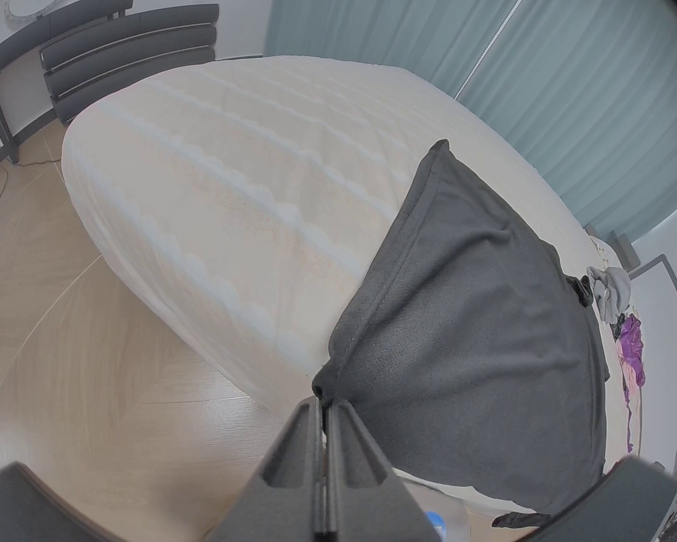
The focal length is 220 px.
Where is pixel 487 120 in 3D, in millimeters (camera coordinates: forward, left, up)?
(1128, -968, 979)

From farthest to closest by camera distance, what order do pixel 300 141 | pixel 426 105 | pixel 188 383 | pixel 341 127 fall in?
pixel 426 105 > pixel 188 383 > pixel 341 127 > pixel 300 141

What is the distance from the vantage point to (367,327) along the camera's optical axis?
0.129m

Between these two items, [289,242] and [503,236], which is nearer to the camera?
[289,242]

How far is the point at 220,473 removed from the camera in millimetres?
317

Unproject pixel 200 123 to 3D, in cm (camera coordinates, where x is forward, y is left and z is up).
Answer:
(18.8, 14.4, 16.2)

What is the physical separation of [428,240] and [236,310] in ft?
0.521

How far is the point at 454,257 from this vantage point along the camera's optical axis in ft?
0.615

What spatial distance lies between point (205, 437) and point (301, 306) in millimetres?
470

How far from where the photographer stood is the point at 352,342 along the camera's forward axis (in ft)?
0.396

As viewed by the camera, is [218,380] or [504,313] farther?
[218,380]

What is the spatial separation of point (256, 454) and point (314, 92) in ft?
2.277

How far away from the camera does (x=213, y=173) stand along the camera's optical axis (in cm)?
16.2

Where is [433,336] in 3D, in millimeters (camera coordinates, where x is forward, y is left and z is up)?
(143, -66, -44)

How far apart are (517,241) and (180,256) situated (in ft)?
1.229

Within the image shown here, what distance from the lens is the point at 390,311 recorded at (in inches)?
5.47

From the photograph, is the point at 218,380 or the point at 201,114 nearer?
the point at 201,114

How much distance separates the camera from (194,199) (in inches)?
5.78

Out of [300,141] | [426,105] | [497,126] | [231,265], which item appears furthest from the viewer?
[497,126]

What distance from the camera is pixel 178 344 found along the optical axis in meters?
0.408

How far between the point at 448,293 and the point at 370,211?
9.5 centimetres

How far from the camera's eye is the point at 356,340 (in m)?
0.122

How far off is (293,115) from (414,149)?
0.174 m
